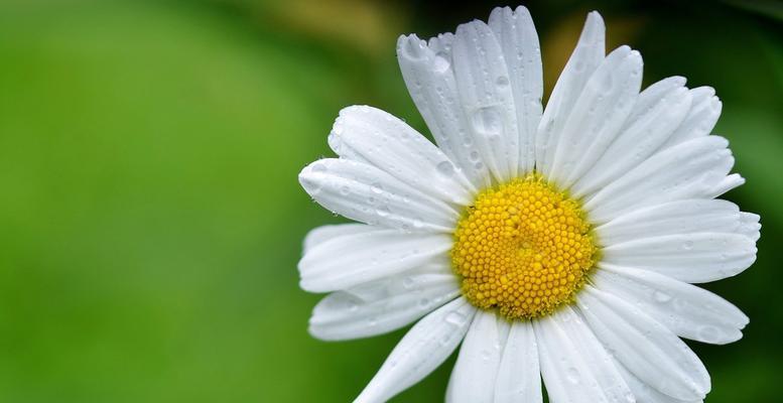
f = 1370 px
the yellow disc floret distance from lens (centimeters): 15
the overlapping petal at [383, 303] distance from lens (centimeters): 15
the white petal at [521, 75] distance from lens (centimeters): 15
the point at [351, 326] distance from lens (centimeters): 15
